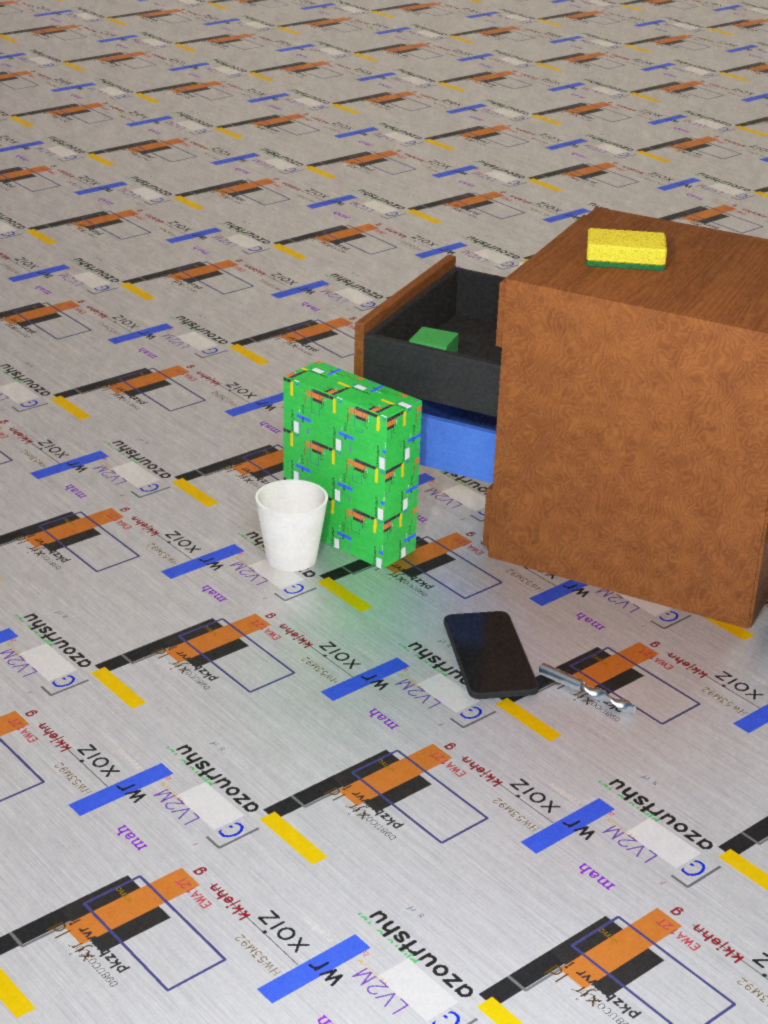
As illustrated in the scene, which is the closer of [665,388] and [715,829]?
[715,829]

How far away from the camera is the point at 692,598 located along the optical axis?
195.2cm

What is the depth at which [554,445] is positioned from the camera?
6.391 ft

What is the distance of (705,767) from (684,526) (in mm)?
314

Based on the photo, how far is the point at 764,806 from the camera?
5.453ft

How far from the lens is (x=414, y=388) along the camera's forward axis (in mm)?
2015

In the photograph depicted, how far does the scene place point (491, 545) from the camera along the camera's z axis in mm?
2048

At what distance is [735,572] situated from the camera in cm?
191.2

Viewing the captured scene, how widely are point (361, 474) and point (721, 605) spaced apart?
0.44m

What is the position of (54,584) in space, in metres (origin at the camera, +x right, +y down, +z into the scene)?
(-0.379, 0.083, 1.976)

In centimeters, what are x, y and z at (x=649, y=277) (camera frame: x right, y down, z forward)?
(29.4, -25.9, 190.1)

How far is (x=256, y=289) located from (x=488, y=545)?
2.881 ft

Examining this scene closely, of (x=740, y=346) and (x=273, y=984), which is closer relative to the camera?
(x=273, y=984)

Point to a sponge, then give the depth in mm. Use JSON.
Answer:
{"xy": [626, 249], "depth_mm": 1911}

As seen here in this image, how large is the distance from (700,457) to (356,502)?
40.5 centimetres

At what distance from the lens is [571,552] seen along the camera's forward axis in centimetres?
200.0

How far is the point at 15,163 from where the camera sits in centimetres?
328.9

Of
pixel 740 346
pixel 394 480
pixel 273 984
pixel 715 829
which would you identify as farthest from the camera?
pixel 394 480
